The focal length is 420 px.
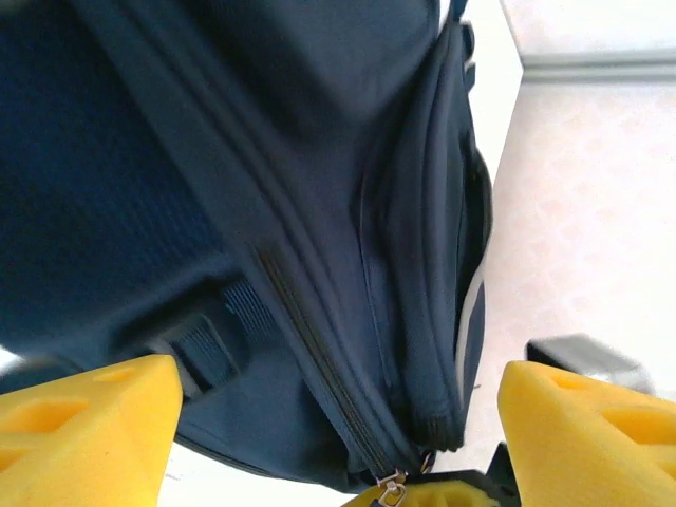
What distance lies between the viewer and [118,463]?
70 millimetres

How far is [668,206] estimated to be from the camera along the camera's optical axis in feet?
1.796

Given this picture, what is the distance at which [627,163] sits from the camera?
576 mm

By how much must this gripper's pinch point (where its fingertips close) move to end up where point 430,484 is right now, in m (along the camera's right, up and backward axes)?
(0.030, -0.042, -0.043)

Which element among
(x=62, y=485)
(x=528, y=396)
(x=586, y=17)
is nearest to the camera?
(x=62, y=485)

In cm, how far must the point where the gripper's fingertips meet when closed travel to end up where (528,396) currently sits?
3.9

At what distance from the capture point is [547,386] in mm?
76

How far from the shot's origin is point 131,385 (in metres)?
0.075

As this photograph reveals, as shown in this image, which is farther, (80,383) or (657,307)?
(657,307)

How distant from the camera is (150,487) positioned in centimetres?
8.2

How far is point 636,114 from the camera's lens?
22.63 inches

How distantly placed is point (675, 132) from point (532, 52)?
22.6 cm

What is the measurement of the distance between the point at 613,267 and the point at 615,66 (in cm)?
28.6

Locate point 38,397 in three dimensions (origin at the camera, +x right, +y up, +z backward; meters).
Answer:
(-0.051, -0.025, -0.071)

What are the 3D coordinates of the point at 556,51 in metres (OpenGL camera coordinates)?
(0.330, 0.301, -0.610)

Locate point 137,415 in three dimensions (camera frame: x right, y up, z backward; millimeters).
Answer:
(-36, -30, -76)

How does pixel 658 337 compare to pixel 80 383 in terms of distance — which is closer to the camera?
pixel 80 383

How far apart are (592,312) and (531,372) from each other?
598 millimetres

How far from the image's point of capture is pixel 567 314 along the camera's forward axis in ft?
1.963

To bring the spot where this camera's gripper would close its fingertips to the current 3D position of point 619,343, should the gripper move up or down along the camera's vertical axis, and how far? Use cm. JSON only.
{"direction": "down", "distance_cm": 8.8}

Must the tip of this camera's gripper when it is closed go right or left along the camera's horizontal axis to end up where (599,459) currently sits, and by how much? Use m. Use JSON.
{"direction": "right", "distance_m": 0.036}

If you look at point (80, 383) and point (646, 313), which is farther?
point (646, 313)

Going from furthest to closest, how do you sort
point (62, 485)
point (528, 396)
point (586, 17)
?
point (586, 17)
point (528, 396)
point (62, 485)

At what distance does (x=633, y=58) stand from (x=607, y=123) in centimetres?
8.7

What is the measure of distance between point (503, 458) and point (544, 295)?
0.535 m

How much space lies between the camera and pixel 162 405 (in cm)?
8.6

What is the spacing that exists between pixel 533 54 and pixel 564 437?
0.711 meters
